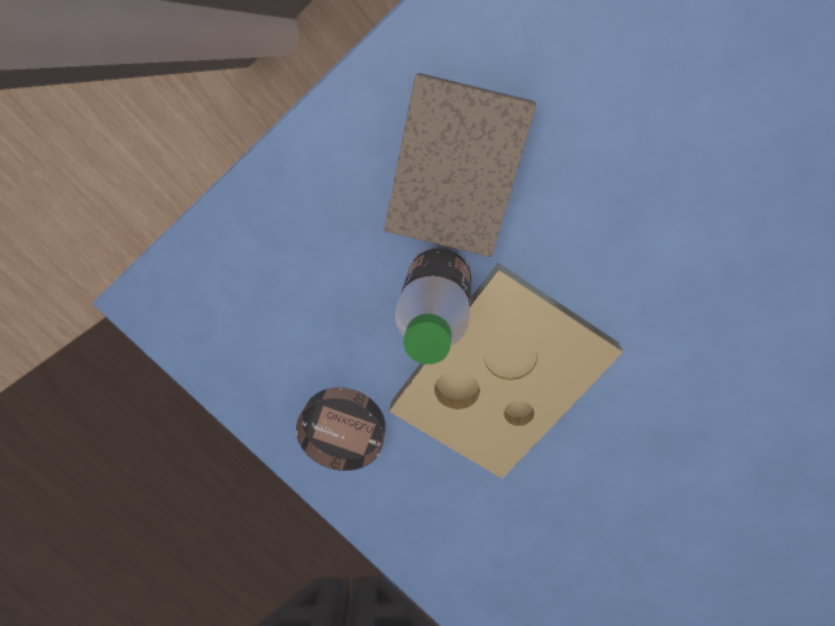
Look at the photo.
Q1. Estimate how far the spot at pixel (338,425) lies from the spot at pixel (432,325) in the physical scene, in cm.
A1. 23.4

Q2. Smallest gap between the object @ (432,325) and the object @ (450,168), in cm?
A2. 0.7

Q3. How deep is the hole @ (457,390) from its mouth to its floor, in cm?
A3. 1.6

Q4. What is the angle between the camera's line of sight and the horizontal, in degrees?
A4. 65

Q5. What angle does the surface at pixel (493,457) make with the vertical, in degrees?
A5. 90

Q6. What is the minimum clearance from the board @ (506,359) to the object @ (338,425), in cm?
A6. 1.4

